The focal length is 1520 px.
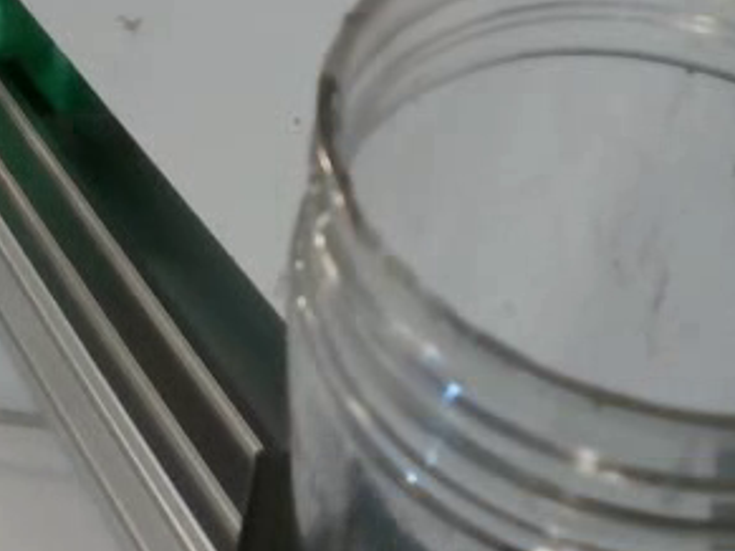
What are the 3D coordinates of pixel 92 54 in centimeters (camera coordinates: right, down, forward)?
(-10.7, -8.7, 59.0)

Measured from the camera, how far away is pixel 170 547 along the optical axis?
613mm

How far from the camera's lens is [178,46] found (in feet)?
1.746

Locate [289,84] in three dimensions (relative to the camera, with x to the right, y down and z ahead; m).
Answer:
(-0.024, -0.060, 0.476)

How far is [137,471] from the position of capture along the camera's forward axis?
2.064ft

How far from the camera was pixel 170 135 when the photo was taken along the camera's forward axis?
54.6 cm

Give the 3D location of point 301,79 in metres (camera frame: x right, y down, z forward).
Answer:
(-0.020, -0.061, 0.471)

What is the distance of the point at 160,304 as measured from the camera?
0.700 metres

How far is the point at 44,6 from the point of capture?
62.2cm

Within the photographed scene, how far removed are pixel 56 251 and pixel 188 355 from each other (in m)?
0.091

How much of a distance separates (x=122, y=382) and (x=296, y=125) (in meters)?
0.215

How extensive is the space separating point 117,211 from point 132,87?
0.734ft

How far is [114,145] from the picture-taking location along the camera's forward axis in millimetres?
869

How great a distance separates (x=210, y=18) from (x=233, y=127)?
3.8cm

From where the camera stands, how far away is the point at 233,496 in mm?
600

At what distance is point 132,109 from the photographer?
0.568m

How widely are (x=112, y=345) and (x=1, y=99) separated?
0.221 meters
